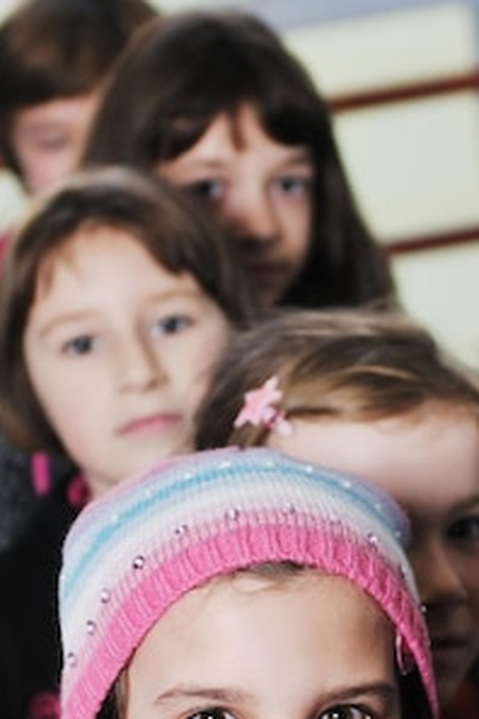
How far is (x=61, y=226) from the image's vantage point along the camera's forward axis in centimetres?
188

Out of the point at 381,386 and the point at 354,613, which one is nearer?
the point at 354,613

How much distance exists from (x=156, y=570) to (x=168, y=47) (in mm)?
1242

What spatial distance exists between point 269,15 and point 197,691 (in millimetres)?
3173

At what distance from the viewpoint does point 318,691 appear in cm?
102

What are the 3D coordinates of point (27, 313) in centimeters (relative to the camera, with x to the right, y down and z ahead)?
(-17, -4, 187)

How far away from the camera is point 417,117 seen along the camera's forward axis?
4.23 metres

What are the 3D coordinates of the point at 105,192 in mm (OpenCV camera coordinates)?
(-112, -139, 1921)

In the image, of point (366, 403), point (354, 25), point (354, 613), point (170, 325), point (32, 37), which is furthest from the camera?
point (354, 25)

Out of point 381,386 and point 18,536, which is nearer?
point 381,386

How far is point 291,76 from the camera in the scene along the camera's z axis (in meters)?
2.24

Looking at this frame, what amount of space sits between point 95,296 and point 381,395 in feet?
1.30

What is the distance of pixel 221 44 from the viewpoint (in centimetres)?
223

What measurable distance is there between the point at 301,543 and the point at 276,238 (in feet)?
3.79

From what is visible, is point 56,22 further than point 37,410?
Yes

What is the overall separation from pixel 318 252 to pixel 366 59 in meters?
1.98

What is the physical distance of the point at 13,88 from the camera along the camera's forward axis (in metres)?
2.70

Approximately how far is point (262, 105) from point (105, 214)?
1.24ft

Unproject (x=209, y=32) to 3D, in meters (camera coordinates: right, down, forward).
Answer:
(-0.03, -0.32, 2.24)

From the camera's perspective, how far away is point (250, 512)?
1057 millimetres

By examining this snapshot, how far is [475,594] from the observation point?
4.97 feet

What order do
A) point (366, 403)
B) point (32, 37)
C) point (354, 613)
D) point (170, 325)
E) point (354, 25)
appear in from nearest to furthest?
point (354, 613)
point (366, 403)
point (170, 325)
point (32, 37)
point (354, 25)

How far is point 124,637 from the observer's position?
1.07m
